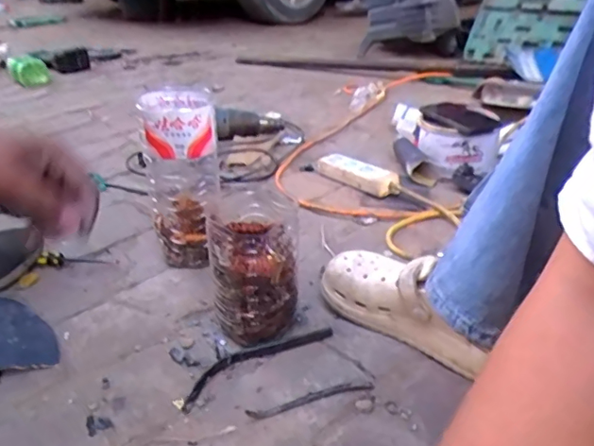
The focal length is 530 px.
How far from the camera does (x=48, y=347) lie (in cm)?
61.4

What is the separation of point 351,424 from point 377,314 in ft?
0.462

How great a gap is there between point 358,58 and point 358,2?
911 mm

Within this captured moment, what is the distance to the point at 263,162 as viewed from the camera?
3.537 feet

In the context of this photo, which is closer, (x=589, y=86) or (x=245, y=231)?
(x=589, y=86)

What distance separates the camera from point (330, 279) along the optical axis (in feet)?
2.165

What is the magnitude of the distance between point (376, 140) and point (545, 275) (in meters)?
0.954

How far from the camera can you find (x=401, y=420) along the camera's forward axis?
1.751 feet

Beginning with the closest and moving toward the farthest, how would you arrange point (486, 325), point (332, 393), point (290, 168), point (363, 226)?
point (486, 325) → point (332, 393) → point (363, 226) → point (290, 168)

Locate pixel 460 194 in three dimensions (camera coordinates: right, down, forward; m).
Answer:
(0.281, -0.050, 0.931)

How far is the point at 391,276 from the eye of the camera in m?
0.617

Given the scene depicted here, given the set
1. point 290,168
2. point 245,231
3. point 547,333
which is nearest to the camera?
point 547,333

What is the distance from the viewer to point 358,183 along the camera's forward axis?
95.7cm

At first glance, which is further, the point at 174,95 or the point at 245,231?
the point at 174,95

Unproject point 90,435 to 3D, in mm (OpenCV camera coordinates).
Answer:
(-202, 207, 513)

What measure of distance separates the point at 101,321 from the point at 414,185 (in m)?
0.594

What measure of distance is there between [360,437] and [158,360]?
0.800 ft

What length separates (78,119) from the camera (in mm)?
1373

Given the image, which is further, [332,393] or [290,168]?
[290,168]

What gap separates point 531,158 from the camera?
1.273ft

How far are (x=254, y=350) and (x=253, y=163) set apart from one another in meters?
0.531

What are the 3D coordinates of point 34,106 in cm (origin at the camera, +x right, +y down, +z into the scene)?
(-86.6, -38.5, 172.4)

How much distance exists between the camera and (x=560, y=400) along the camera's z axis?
9.54 inches
